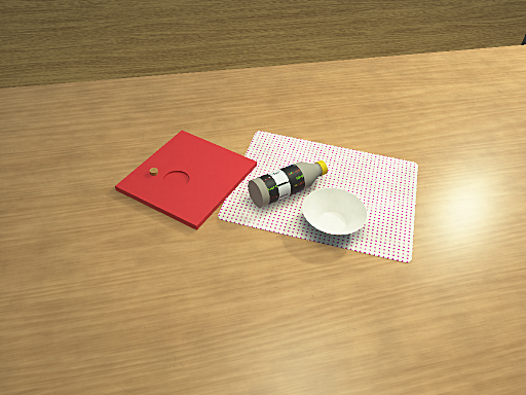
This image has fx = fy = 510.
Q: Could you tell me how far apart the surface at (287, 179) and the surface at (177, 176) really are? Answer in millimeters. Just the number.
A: 225
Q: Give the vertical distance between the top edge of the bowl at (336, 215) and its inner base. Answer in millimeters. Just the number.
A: 31
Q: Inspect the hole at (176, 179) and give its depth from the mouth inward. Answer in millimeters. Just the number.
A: 5
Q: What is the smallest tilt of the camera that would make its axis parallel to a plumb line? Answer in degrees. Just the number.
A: 46
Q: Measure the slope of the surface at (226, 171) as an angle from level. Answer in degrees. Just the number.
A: 0
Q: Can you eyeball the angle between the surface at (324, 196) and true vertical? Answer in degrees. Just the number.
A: 47
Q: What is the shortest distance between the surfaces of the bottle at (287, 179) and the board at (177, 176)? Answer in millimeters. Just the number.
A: 32
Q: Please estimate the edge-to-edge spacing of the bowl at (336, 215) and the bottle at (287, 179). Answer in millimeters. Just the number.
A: 25
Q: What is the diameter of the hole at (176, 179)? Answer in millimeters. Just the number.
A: 52
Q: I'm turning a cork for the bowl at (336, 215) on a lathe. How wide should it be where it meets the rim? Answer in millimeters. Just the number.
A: 118
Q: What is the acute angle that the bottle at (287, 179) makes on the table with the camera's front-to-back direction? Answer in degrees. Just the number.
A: 55
